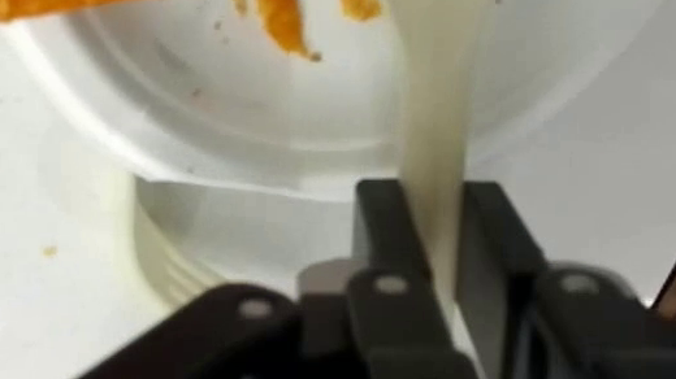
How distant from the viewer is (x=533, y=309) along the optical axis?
12.9cm

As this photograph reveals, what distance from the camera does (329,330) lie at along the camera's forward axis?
12.7 centimetres

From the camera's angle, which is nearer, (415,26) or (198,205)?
(415,26)

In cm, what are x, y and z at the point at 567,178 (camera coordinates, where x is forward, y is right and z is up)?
(24.6, 5.7, 0.3)

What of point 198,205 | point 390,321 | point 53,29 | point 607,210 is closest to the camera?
point 390,321

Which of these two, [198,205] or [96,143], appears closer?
[96,143]

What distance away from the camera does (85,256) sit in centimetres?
19.4

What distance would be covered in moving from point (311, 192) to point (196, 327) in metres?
0.08

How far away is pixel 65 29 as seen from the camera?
155 mm

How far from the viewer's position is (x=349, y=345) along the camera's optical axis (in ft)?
0.40

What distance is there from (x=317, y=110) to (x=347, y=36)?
16 mm

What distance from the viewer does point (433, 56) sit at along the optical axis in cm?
17.3

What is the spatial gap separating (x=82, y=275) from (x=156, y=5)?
6.2 cm

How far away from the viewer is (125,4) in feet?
0.54

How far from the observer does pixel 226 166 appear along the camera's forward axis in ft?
0.60

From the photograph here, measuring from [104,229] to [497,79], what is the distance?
0.293ft

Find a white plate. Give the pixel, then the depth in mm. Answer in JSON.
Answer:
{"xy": [623, 16], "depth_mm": 216}

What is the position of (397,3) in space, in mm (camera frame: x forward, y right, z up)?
(172, 10, 34)
